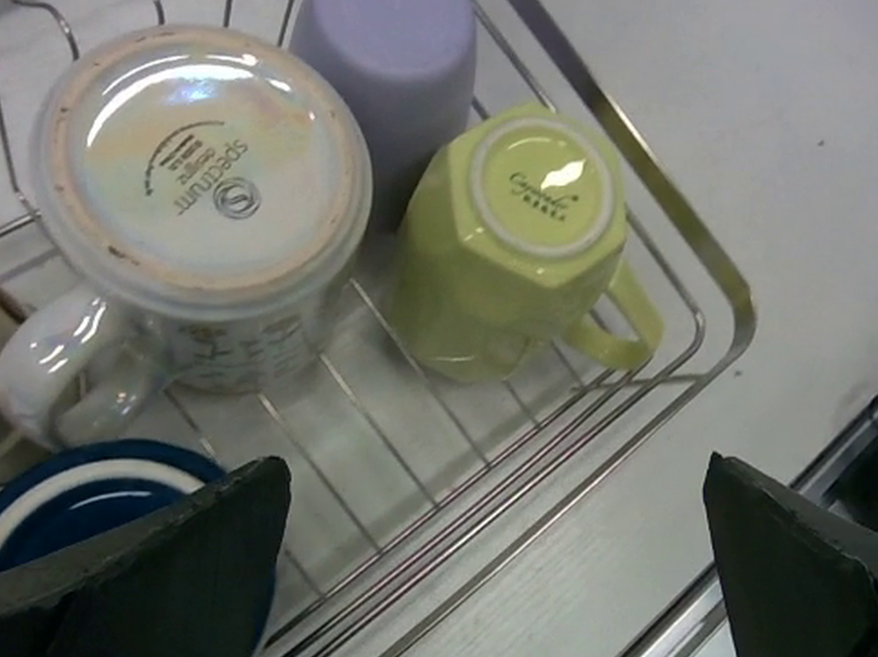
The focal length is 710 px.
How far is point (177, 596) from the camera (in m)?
0.10
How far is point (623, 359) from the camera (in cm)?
32.1
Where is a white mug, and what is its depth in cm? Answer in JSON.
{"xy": [203, 181], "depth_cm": 19.0}
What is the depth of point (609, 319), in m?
0.38
